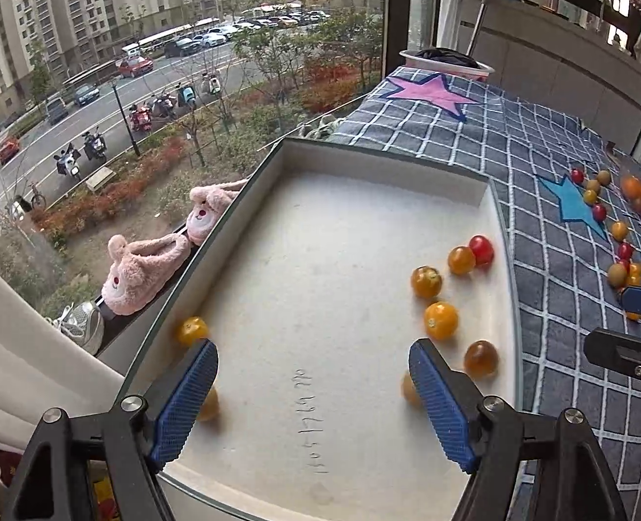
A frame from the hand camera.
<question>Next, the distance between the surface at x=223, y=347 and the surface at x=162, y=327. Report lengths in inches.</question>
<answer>About 1.6 in</answer>
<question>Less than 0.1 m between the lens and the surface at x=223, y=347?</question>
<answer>No</answer>
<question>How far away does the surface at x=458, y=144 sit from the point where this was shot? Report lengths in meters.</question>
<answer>About 0.348 m</answer>
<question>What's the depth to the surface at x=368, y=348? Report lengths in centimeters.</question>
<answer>About 17.8 cm</answer>
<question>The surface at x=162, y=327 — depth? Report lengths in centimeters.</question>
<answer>About 16.0 cm</answer>
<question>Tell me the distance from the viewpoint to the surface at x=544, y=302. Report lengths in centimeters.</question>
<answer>About 19.8 cm</answer>
